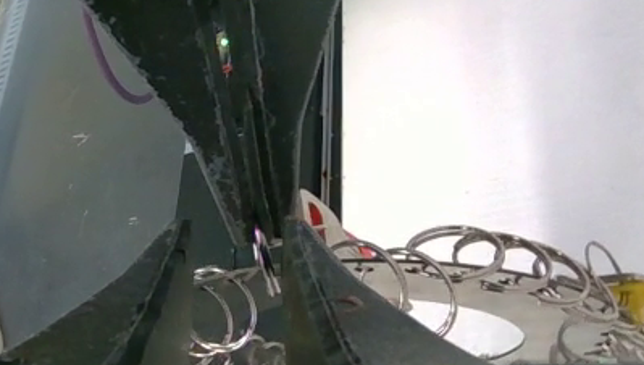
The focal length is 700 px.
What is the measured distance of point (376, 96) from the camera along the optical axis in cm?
46.3

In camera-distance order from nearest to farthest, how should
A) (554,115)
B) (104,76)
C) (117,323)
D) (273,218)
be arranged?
(117,323)
(273,218)
(554,115)
(104,76)

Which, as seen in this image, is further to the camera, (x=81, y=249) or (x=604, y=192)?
(x=81, y=249)

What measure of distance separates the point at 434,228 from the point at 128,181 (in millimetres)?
296

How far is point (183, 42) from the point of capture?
0.353 feet

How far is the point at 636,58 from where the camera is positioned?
0.37 meters

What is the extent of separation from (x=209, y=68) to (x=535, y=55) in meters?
0.33

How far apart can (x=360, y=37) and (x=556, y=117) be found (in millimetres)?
157

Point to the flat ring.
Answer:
[543,318]

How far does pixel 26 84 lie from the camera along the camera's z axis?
767 mm

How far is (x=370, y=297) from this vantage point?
0.331ft

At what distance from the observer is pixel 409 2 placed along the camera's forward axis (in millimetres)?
476

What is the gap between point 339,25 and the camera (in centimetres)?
50.8

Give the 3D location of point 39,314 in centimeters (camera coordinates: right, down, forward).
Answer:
(-25.0, 11.6, 59.5)

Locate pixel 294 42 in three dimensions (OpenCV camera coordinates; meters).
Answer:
(-0.005, -0.023, 0.115)

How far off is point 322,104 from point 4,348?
14.72 inches

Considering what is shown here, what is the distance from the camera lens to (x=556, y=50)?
0.40m
